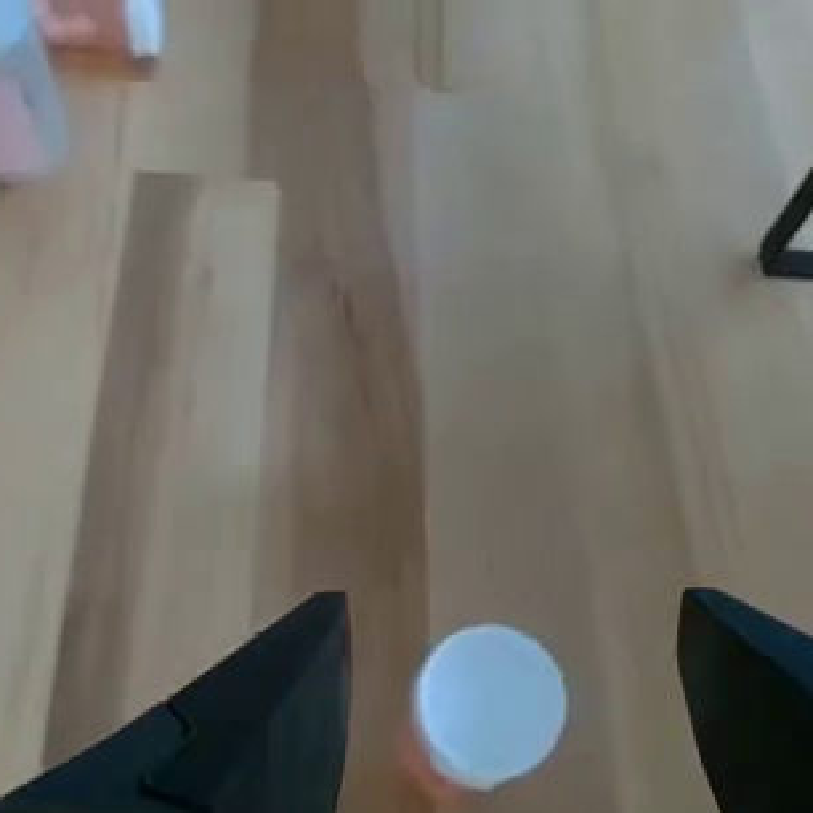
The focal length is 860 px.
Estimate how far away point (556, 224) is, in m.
0.282
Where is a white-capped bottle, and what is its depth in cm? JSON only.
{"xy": [19, 144], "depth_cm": 24.7}
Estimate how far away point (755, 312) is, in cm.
27.8
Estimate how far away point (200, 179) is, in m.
0.269
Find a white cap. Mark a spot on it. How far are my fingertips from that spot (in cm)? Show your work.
Where the fingertips would meet: at (532, 624), depth ≈ 10.9 cm
White cap: at (492, 689), depth ≈ 15.0 cm
Ahead = object depth - fingertip depth = 15.0 - 10.9 = 4.1 cm
Right of the fingertips ≈ -0.3 cm
Down from the fingertips ≈ 1.8 cm
Total distance = sqrt(ahead^2 + right^2 + down^2) = sqrt(4.1^2 + (-0.3)^2 + 1.8^2) = 4.5 cm
